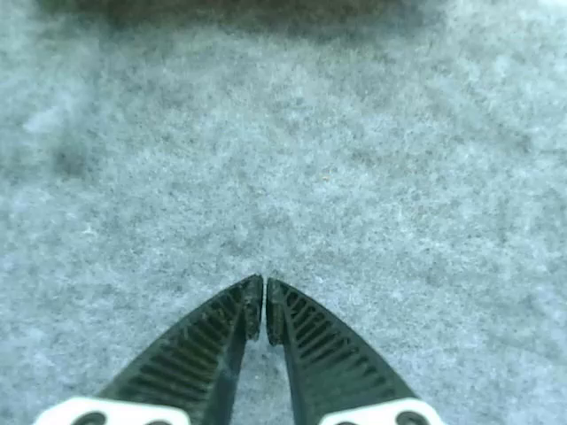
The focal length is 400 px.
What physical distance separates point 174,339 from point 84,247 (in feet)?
0.196

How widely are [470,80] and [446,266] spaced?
70mm

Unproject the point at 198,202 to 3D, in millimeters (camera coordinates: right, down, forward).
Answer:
(-33, -4, 138)

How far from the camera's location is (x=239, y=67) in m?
0.145

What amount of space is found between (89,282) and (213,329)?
0.058m

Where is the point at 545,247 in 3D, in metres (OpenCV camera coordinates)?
(0.089, 0.012, 0.141)

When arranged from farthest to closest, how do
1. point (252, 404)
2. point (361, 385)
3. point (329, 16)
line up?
point (329, 16)
point (252, 404)
point (361, 385)

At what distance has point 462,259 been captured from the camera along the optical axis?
0.140 metres

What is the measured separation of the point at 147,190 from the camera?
0.138m

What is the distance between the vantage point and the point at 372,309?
0.136 meters

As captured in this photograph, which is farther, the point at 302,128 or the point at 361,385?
the point at 302,128

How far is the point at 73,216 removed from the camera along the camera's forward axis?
5.33 inches

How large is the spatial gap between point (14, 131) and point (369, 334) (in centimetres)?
14.0

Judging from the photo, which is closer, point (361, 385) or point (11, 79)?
point (361, 385)

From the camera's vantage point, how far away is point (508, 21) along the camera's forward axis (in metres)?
0.153

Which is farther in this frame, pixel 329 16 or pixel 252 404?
pixel 329 16

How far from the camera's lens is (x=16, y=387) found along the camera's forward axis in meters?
0.127

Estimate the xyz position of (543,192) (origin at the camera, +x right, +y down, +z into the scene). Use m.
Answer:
(0.090, -0.007, 0.144)

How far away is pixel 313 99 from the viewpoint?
14.4cm

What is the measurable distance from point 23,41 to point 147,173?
6.7cm

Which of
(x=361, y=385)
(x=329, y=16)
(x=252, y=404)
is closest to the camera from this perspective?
(x=361, y=385)

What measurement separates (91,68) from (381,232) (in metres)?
0.118

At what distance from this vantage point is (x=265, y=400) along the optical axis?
0.423ft
